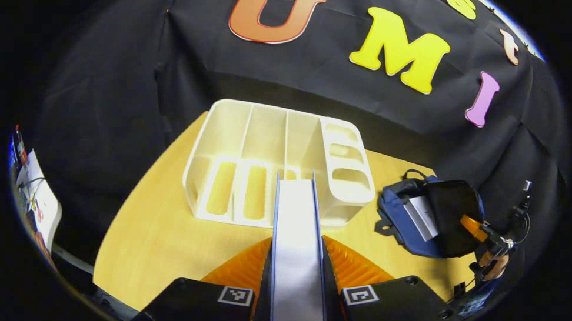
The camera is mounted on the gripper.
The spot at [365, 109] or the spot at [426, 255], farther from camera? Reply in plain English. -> Between the spot at [365, 109] and the spot at [426, 255], the more distant from the lens is the spot at [365, 109].
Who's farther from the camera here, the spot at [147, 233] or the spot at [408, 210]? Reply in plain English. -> In this photo, of the spot at [147, 233] and the spot at [408, 210], the more distant one is the spot at [408, 210].
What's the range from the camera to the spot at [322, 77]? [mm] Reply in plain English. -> The camera sees the spot at [322, 77] at a depth of 565 millimeters.
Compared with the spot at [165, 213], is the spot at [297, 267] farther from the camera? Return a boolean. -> false
